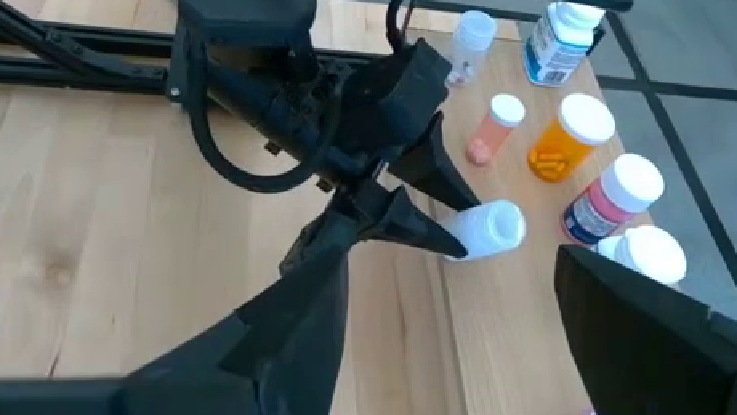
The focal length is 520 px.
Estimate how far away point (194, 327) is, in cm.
44.4
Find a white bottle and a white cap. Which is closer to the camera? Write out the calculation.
White bottle: at (559, 40), depth ≈ 44.6 cm
White cap: at (585, 116), depth ≈ 39.1 cm
Comparison: 39.1 < 44.6
Closer to the camera: white cap
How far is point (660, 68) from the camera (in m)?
2.143
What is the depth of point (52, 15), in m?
0.584
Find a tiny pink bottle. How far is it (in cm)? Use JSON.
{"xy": [507, 111], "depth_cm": 37.8}
